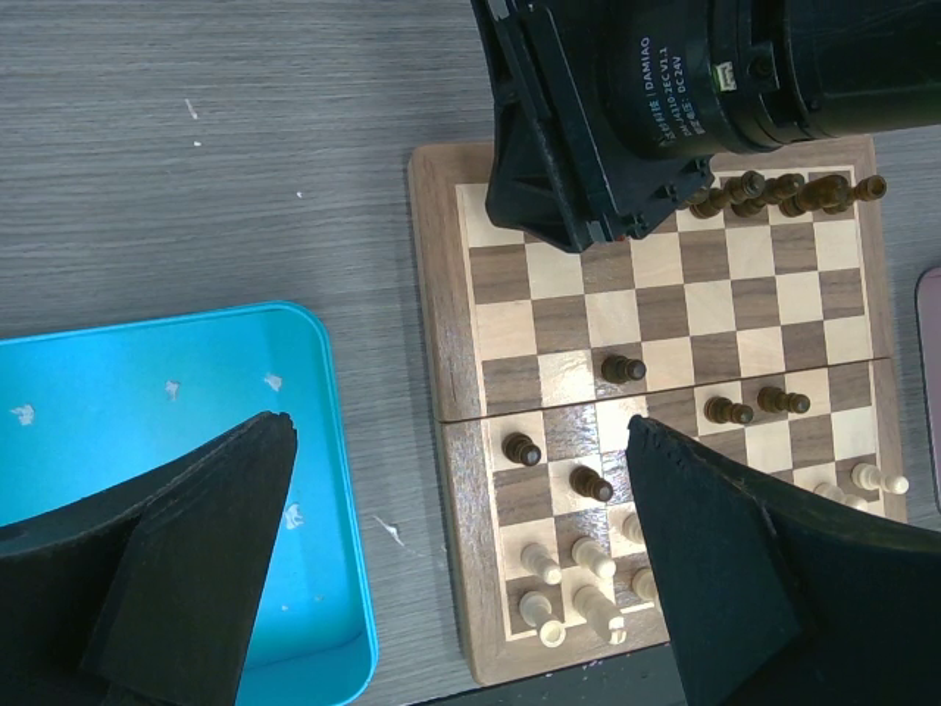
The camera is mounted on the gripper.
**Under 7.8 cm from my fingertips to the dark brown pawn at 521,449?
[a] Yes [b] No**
b

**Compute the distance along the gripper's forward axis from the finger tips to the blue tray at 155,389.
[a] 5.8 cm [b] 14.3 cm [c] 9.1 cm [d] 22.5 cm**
c

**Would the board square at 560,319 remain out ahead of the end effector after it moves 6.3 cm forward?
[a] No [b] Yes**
b

